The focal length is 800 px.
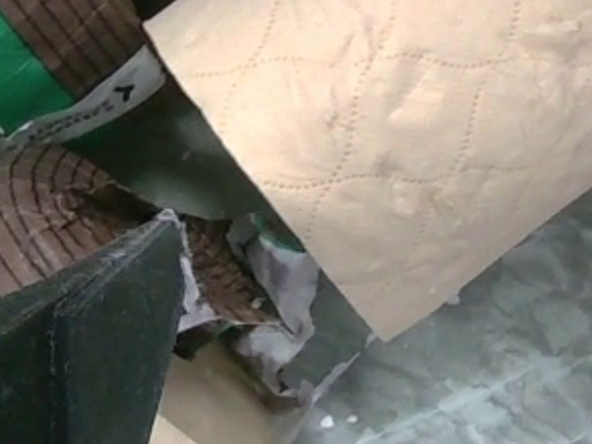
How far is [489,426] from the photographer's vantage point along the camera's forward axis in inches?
11.04

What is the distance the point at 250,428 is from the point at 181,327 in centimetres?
5.0

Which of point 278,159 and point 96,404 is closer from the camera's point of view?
point 96,404

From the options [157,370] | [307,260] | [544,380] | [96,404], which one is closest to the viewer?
[96,404]

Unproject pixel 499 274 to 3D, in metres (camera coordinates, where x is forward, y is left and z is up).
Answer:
(0.283, -0.073, -0.019)

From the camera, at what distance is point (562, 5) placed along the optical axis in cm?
17.8

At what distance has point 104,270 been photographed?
0.120 metres

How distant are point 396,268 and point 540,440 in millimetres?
120

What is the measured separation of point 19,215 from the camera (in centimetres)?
19.3

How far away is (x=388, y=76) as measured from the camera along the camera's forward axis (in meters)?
0.179

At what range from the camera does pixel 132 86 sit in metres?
0.239

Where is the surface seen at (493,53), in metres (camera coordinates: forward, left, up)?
(0.179, -0.046, 0.039)

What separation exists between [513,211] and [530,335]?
0.300ft

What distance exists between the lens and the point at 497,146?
0.619 feet

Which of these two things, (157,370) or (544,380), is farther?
(544,380)

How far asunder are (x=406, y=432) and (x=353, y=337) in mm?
38

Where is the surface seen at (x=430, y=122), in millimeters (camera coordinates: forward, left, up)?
(181, -31, 23)

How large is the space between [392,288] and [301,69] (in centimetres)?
6.0

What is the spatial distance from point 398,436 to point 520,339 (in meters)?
0.054

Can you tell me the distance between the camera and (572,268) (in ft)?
0.921

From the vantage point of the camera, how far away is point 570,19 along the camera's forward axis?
0.586 ft

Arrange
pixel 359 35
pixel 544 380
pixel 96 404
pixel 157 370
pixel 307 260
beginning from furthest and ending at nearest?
pixel 544 380 → pixel 307 260 → pixel 359 35 → pixel 157 370 → pixel 96 404

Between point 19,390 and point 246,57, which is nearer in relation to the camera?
point 19,390
